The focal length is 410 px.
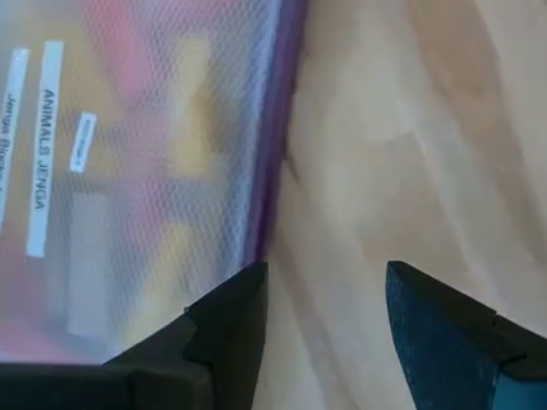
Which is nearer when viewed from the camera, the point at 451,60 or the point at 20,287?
the point at 451,60

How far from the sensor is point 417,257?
0.633ft

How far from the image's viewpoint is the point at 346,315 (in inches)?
7.98

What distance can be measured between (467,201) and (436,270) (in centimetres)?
3.5

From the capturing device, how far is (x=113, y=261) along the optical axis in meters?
0.218

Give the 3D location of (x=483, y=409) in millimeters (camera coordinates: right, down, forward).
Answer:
(32, 32, 61)

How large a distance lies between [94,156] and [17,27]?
109 millimetres

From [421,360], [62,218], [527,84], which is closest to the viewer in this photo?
[421,360]

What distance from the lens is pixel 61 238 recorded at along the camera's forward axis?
231 mm

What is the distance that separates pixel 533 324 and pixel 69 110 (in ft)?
0.852

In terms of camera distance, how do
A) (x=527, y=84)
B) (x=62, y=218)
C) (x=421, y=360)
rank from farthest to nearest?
(x=62, y=218) → (x=527, y=84) → (x=421, y=360)

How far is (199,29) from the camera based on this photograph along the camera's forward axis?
0.693 feet

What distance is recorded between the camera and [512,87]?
7.13 inches

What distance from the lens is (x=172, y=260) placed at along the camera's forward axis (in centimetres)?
20.6

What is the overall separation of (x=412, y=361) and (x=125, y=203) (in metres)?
0.170

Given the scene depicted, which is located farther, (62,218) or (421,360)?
(62,218)

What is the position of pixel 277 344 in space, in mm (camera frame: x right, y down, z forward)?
(2, 73, 213)

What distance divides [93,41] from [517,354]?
9.74 inches

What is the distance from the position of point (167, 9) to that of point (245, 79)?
0.200ft

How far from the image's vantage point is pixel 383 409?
0.646 feet

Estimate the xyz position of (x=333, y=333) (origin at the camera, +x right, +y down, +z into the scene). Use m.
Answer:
(0.030, 0.065, 0.205)

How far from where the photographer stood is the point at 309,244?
8.23 inches

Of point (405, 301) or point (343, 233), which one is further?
point (343, 233)
